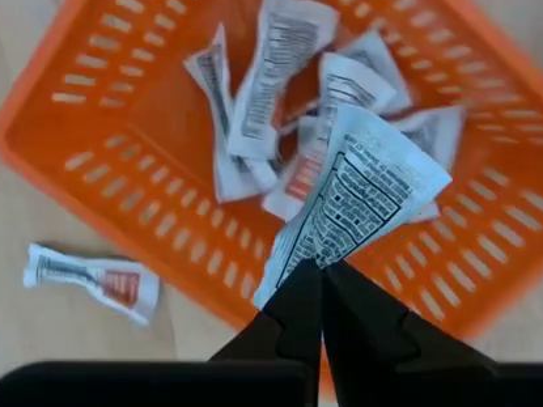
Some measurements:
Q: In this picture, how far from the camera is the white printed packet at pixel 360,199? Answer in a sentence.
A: In this image, the depth of the white printed packet at pixel 360,199 is roughly 107 mm.
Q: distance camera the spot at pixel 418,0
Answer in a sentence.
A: From the lens, the spot at pixel 418,0 is about 112 mm away.
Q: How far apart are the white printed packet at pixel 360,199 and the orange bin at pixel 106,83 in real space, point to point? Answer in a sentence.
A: A string stretched from the white printed packet at pixel 360,199 to the orange bin at pixel 106,83 would measure 93 mm.
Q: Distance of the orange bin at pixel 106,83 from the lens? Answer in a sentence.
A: The photo places the orange bin at pixel 106,83 at a depth of 141 mm.
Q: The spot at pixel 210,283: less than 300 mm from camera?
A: Yes
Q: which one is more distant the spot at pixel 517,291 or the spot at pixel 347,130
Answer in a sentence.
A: Comparing the spot at pixel 347,130 and the spot at pixel 517,291, the more distant object is the spot at pixel 517,291.
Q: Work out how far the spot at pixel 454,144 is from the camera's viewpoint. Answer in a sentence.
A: By my estimate, the spot at pixel 454,144 is 161 mm from the camera.
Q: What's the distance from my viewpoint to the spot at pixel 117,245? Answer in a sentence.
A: The photo places the spot at pixel 117,245 at a depth of 126 mm.
